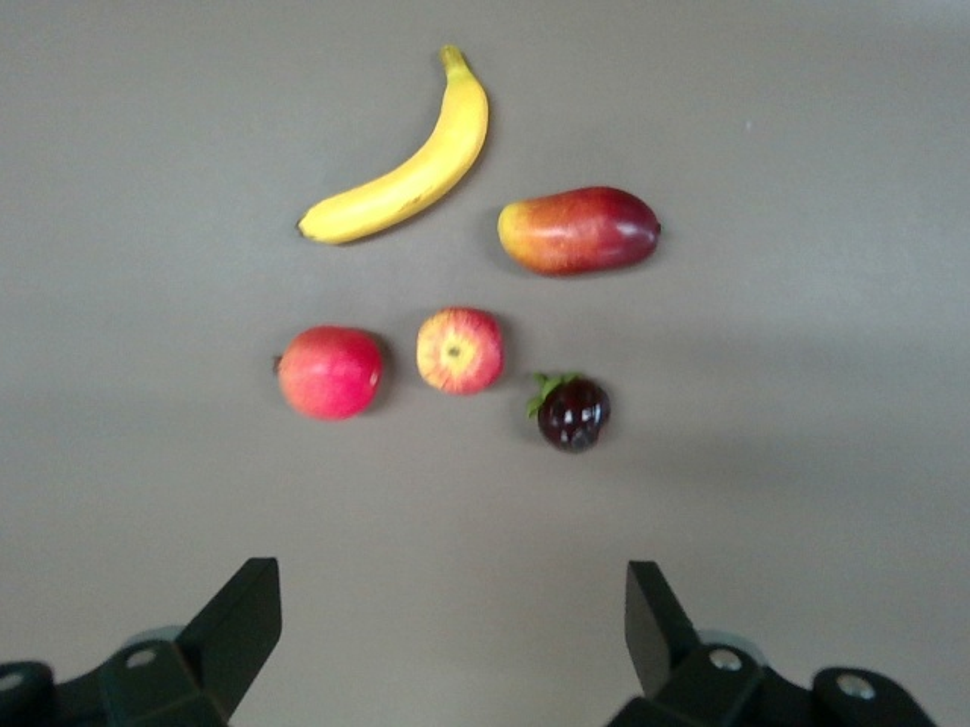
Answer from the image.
The along-axis distance from the fingertips to the apple located at (459, 341) works out to 280 mm.
In the left-right direction, the red-and-orange mango-shaped fruit located at (587, 227) is displaced from the claw by 81 mm right.
To line the gripper up with the yellow banana located at (391, 197), it needs to move 66 mm left.
Only counting the approach direction, the yellow banana located at (391, 197) is forward of the fingertip plane by 306 mm.
To bring the jaws onto the red-and-orange mango-shaped fruit located at (587, 227) vertically in the wrist view, the gripper should travel 142 mm up.
